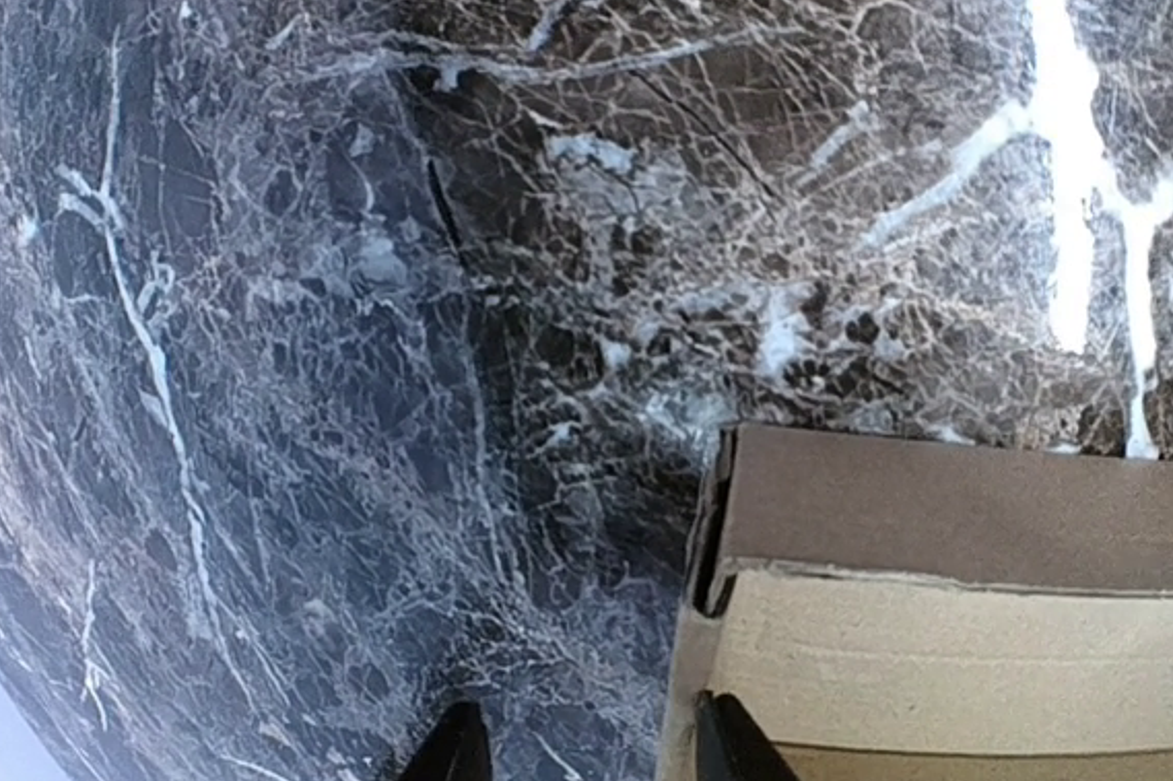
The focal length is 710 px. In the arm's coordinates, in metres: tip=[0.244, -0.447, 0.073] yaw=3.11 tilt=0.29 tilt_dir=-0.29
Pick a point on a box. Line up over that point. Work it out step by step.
Box: at (992, 646)
Spot straight below the gripper: (667, 525)
Gap right in the picture ≈ 0.077 m
Gap up in the picture ≈ -0.025 m
Picture right, in the arm's axes = (cos(yaw), sin(yaw)) = (cos(3.11), sin(3.11)) = (-1.000, 0.032)
Picture up, in the arm's axes = (-sin(yaw), cos(yaw)) = (-0.032, -1.000)
Move = gap right * picture right + gap up * picture up = 0.077 * (-1.000, 0.032) + (-0.025) * (-0.032, -1.000) = (-0.076, 0.027) m
New position = tip + move = (0.244, -0.447) + (-0.076, 0.027) = (0.168, -0.420) m
Distance to move = sqrt((-0.076)^2 + 0.027^2) = 0.081 m
Lined up before the move (within 0.02 m)? 0.081 >= 0.02, so no
